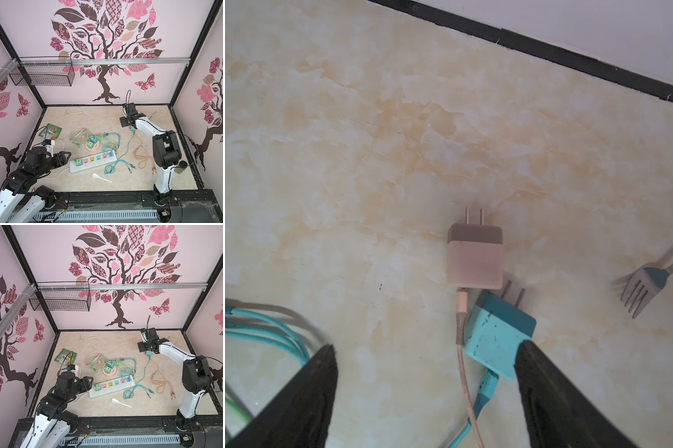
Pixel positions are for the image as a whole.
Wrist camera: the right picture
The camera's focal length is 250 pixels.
The true width of the pink plug at pixel (x=473, y=259) is 4.3 centimeters.
The camera's distance to the teal plug at pixel (x=498, y=341) comes out to 18.0 centimeters.
